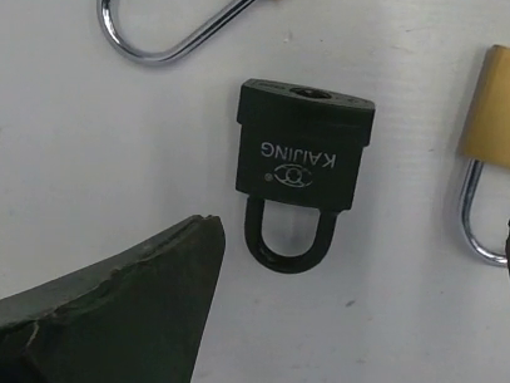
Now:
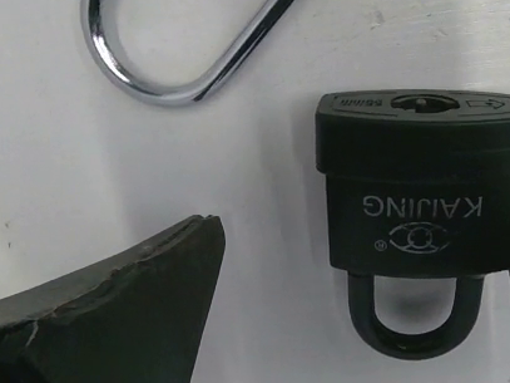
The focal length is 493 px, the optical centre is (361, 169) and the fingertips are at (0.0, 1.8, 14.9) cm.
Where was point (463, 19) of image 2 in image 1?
[341, 47]
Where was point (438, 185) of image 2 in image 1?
[310, 142]
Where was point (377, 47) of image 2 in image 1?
[286, 54]
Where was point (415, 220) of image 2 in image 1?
[292, 163]
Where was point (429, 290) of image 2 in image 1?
[301, 226]
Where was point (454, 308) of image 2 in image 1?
[315, 238]
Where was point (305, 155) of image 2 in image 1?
[231, 113]
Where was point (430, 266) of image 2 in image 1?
[298, 197]
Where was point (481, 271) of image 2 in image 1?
[334, 210]
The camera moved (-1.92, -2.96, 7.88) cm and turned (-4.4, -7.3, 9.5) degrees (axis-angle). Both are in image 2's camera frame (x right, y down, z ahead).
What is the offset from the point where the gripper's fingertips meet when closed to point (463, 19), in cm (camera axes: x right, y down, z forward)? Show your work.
Same point in image 1: (341, 47)
Lens distortion: small
Without the rotation = (341, 47) rotated by (4.4, 7.3, -9.5) degrees = (380, 6)
Disparity in x = 380 - 463 = -83 px
Pixels from centre = 380 - 361 = 19 px
Depth = (focal length × move right - pixels from centre × move ahead) / disparity = (493 × (-1.92) - 19 × 7.88) / (-83) = (-946.56 - 149.72) / (-83) = -1096.28 / (-83) = 13.2 cm
Right of the camera = (x - centre x) × depth / focal length = (463 - 361) × 13.2 / 493 = 2.7 cm
Down from the camera = (y - centre y) × depth / focal length = (19 - 169) × 13.2 / 493 = -4.0 cm
From the fingertips = (right, down, depth) - fingertips = (2.7, -4.0, 13.2) - (0.0, 1.8, 14.9) = (2.7, -5.8, -1.7) cm
Between the fingers? no
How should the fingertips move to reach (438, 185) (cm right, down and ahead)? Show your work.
Same point in image 1: (310, 142)
Lens distortion: small
Without the rotation = (310, 142) rotated by (4.4, 7.3, -9.5) degrees = (366, 108)
Disparity in y = 108 - 185 = -77 px
Pixels from centre = 108 - 169 = -61 px
Depth = (focal length × move down - pixels from centre × move ahead) / disparity = (493 × (-2.96) - (-61) × 7.88) / (-77) = (-1459.28 - (-480.68)) / (-77) = -978.6 / (-77) = 12.7 cm
Right of the camera = (x - centre x) × depth / focal length = (438 - 361) × 12.7 / 493 = 2.0 cm
Down from the camera = (y - centre y) × depth / focal length = (185 - 169) × 12.7 / 493 = 0.4 cm
From the fingertips = (right, down, depth) - fingertips = (2.0, 0.4, 12.7) - (0.0, 1.8, 14.9) = (2.0, -1.4, -2.2) cm
Between the fingers? no
